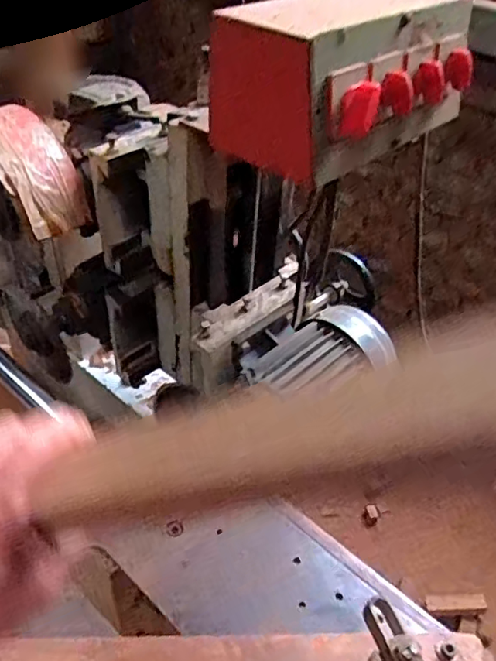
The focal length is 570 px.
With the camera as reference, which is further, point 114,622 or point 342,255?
point 342,255

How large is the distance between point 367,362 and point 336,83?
401 millimetres

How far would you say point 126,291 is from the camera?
89.1cm

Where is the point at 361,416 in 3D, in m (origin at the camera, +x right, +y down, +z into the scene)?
(0.149, 0.112, 0.740)

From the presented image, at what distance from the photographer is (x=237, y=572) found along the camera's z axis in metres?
0.56

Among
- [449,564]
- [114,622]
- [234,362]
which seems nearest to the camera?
[114,622]

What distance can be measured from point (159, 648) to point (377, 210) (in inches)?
75.48

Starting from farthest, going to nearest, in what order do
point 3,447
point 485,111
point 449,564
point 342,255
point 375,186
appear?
1. point 375,186
2. point 485,111
3. point 449,564
4. point 342,255
5. point 3,447

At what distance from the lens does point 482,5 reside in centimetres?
163.5

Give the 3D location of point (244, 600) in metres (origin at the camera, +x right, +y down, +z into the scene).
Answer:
(-0.004, 0.262, 0.540)

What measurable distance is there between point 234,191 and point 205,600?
1.948 ft

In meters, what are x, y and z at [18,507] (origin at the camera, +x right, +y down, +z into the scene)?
(-0.106, 0.082, 0.259)

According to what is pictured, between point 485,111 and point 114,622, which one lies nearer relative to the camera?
point 114,622

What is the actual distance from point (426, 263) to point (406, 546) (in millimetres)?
1170

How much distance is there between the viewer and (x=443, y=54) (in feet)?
2.22

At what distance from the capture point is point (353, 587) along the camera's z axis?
54.8cm

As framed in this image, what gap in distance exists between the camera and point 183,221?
0.78 meters

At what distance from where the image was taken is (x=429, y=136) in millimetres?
1968

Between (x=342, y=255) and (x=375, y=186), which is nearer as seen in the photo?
(x=342, y=255)

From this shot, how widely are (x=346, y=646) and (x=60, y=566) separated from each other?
30.5 centimetres

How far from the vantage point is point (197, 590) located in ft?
1.78

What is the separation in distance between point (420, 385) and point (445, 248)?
1.807ft

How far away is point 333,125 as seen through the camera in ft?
1.85
